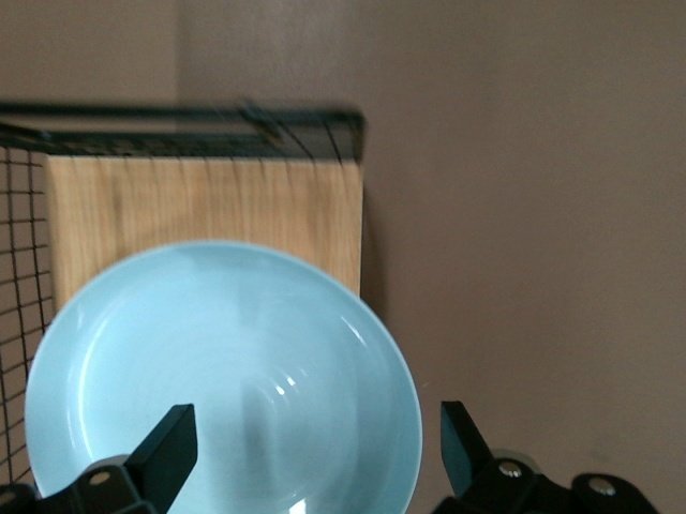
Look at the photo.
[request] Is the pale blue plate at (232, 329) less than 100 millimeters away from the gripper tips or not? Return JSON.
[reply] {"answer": true}
